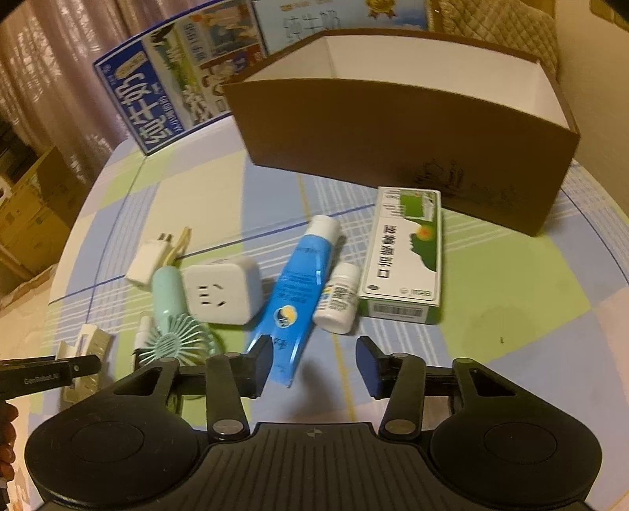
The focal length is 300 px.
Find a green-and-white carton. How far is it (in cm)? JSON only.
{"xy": [400, 282], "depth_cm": 19.1}
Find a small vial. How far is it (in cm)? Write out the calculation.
Pixel: (335, 313)
Opposite edges: (328, 331), (354, 264)
Apparent span = √((354 - 328)² + (331 - 264)²) = 72 px
Actual span ≈ 5.1 cm
Distance from the camera = focal length × actual span / apparent span = 300 × 5.1 / 72 = 21.2 cm
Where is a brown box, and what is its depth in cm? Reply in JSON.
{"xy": [468, 119], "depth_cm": 17.1}
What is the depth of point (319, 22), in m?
0.341
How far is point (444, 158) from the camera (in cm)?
21.2
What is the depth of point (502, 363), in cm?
16.9
